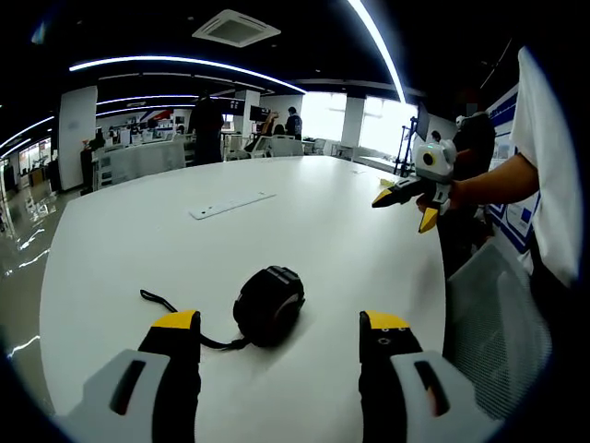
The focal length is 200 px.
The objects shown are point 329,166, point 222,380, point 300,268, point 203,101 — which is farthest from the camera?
point 203,101

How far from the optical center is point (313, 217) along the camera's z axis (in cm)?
54.0

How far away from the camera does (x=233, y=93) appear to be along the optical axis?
6.02m

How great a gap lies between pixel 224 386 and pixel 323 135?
673.8cm

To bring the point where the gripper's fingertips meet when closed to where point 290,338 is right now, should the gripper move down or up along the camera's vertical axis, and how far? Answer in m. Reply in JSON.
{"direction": "down", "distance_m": 0.082}

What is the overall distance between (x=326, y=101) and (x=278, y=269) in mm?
6884

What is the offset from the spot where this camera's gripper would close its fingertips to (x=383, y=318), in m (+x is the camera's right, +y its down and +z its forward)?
(0.052, -0.005, -0.023)

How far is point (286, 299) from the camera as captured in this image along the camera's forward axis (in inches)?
7.35

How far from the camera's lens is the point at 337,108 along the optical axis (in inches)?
210.60

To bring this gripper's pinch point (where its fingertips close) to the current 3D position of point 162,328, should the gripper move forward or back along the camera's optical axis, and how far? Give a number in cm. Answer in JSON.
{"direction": "back", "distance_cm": 3.9}

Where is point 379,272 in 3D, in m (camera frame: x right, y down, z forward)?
(0.181, 0.092, 0.347)

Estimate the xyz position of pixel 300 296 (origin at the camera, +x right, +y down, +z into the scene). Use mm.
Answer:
(15, 84, 220)

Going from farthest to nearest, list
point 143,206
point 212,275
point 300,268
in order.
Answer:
point 143,206 > point 300,268 > point 212,275

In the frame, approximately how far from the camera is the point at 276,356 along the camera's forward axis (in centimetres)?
18.9

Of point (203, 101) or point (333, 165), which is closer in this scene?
point (333, 165)

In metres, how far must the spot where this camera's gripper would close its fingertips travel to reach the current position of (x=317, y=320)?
0.15

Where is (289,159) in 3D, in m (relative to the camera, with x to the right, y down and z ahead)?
(0.011, -0.522, 1.465)

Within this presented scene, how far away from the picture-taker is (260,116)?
396.8 centimetres

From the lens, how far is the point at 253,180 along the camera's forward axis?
2.649ft

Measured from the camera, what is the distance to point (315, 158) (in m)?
1.75

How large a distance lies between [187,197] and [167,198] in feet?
0.24

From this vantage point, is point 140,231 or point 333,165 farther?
point 333,165

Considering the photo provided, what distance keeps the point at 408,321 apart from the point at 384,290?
0.256 ft

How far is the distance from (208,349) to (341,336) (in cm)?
16.8

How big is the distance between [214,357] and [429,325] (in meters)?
0.32

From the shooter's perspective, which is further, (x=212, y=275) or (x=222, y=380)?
(x=212, y=275)

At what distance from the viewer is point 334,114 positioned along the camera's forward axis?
18.036ft
